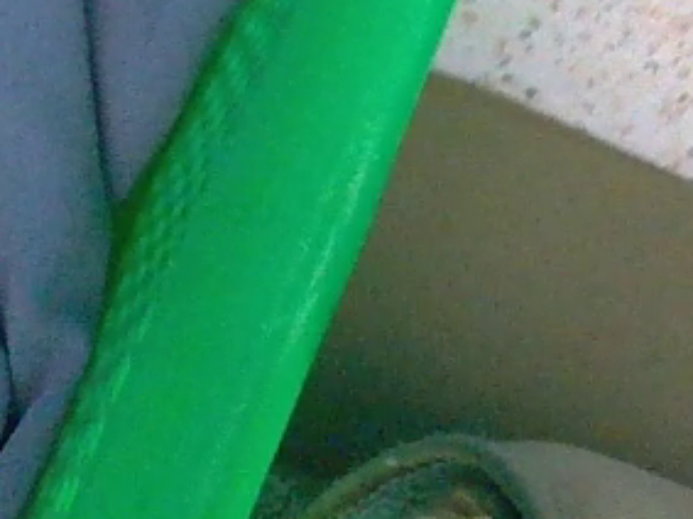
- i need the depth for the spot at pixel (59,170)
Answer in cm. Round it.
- approximately 17 centimeters
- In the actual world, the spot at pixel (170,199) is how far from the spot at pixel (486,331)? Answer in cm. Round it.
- approximately 8 centimeters
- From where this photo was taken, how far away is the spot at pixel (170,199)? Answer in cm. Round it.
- approximately 15 centimeters
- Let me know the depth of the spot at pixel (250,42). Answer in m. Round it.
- approximately 0.15 meters
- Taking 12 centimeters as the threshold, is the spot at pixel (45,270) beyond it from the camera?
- yes
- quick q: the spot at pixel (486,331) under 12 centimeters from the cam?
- no
